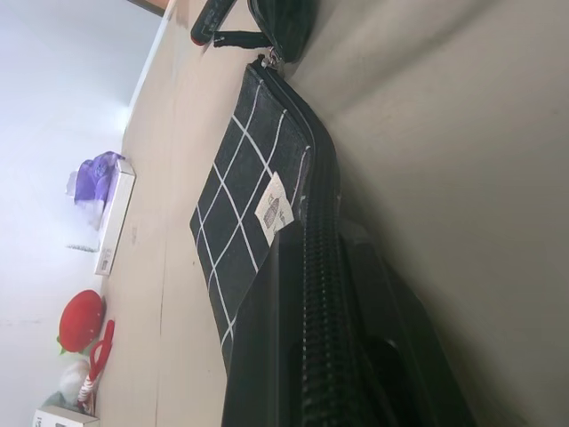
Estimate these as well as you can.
1. Can you estimate how far the point at (525, 341) is from the point at (501, 15)?
A. 2.0 cm
B. 4.2 cm
C. 8.6 cm
C
2. What distance is the point at (501, 15) from the camera at?
A. 5.7 cm
B. 9.6 cm
C. 16.2 cm
B
3. Need depth of the point at (511, 362) from the camera.
A. 17.8 cm
B. 11.6 cm
C. 7.5 cm
D. 4.9 cm
C
4. At what distance from the camera does the point at (361, 238) appear?
A. 8.0 cm
B. 26.8 cm
C. 4.4 cm
D. 14.7 cm
A
